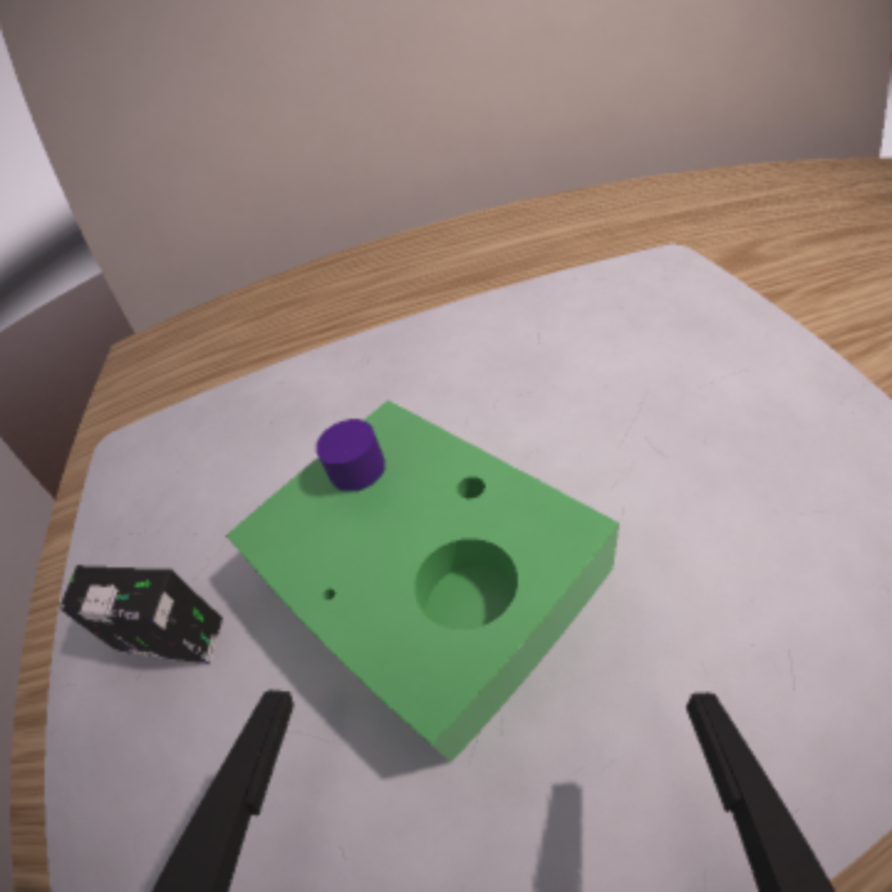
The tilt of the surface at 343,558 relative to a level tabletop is 0°.
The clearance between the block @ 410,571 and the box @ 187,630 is 2.9 centimeters.
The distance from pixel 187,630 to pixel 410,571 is 11.1 centimeters.
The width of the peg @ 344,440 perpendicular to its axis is 2.8 centimeters.
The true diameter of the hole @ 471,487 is 1.2 centimeters.
